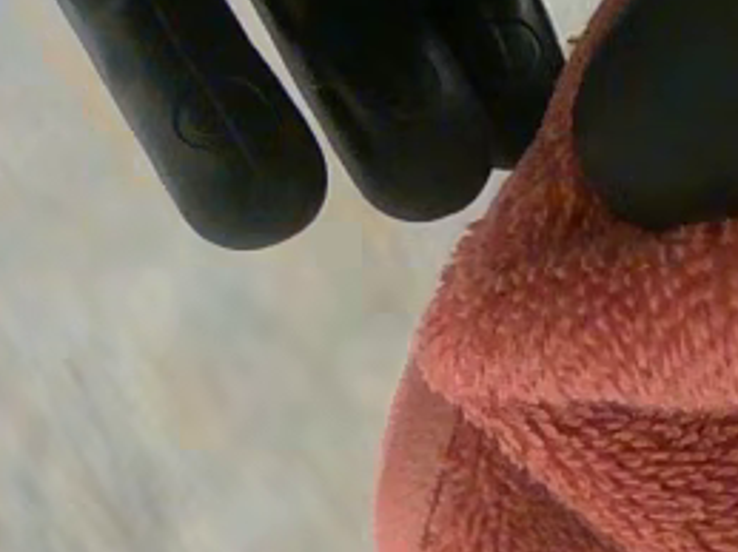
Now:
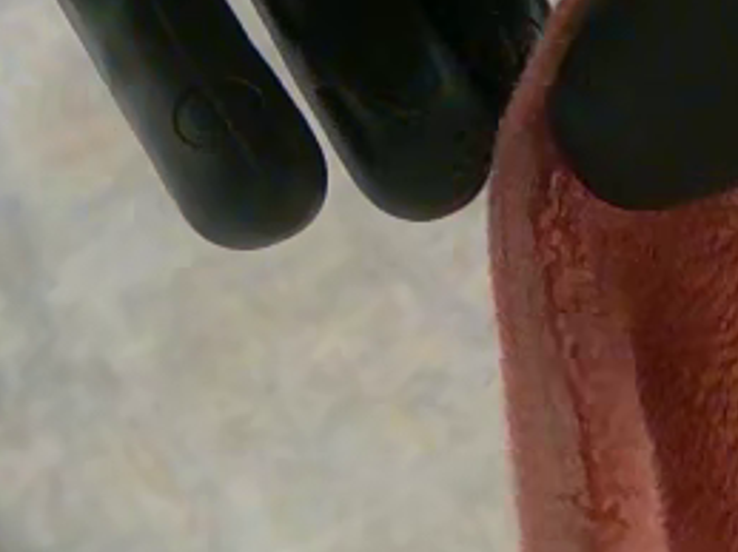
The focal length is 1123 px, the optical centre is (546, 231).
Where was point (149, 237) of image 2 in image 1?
[274, 488]
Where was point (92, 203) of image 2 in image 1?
[217, 457]
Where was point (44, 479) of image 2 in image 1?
out of view
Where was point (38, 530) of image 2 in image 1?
out of view
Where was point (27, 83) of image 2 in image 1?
[150, 342]
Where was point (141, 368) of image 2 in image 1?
out of view
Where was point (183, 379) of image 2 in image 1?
out of view
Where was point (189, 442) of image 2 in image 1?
out of view
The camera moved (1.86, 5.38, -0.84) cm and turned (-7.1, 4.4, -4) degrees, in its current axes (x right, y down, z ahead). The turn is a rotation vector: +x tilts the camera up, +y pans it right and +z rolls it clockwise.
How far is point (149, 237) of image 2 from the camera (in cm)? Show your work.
In image 1: (274, 488)
Lens distortion: small
Corrected for the turn = (274, 488) rotated by (7.1, -4.4, 4) degrees = (174, 326)
Parallax in y = 326 − 237 = 89 px
Pixels from centre = 326 − 231 = 95 px
Depth = (focal length × move down − pixels from centre × move ahead) ÷ parallax = (1123 × 5.38 − 95 × (-0.84)) ÷ 89 = (6041.74 − (-79.8)) ÷ 89 = 6121.54 ÷ 89 = 68.8 cm
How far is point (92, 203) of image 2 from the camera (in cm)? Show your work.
In image 1: (217, 457)
Lens distortion: small
Corrected for the turn = (217, 457) rotated by (7.1, -4.4, 4) degrees = (117, 292)
Parallax in y = 292 − 203 = 89 px
Pixels from centre = 292 − 231 = 61 px
Depth = (focal length × move down − pixels from centre × move ahead) ÷ parallax = (1123 × 5.38 − 61 × (-0.84)) ÷ 89 = (6041.74 − (-51.24)) ÷ 89 = 6092.98 ÷ 89 = 68.5 cm
